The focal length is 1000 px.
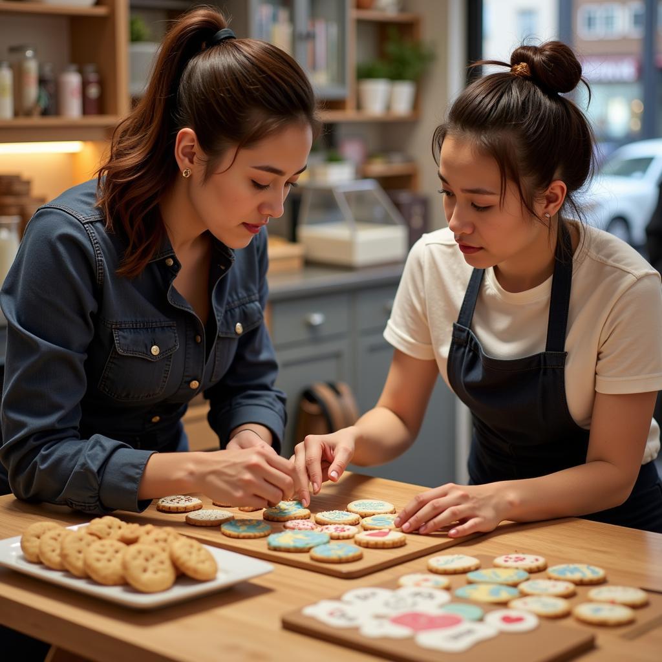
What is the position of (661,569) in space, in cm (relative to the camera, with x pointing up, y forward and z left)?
(-31, 128, -42)

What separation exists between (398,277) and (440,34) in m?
1.33

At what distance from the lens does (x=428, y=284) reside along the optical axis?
73.6 inches

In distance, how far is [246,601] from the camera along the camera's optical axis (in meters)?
1.18

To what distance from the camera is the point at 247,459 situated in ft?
4.80

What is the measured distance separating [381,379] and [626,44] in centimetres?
177

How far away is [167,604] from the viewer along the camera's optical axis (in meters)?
1.15

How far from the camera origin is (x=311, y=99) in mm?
1654

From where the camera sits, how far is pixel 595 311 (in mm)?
1648

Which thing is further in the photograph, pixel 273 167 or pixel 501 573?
pixel 273 167

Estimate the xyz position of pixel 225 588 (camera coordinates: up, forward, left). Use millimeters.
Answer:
(-309, 1206, 126)

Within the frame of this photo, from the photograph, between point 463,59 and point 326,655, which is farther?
point 463,59

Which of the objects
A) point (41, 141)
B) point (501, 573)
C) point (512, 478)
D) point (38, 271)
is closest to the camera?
point (501, 573)

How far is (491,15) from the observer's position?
15.3 feet

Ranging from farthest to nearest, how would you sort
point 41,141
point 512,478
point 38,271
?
1. point 41,141
2. point 512,478
3. point 38,271

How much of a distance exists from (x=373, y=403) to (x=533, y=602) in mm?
2781

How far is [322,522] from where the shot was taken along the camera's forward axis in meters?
1.46

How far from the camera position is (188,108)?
65.2 inches

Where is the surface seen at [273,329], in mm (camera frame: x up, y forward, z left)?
(6, 3438, 196)

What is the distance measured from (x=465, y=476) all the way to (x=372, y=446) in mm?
2581

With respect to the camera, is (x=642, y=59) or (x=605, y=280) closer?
(x=605, y=280)

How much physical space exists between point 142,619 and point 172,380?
64cm

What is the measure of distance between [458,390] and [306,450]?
1.09 ft
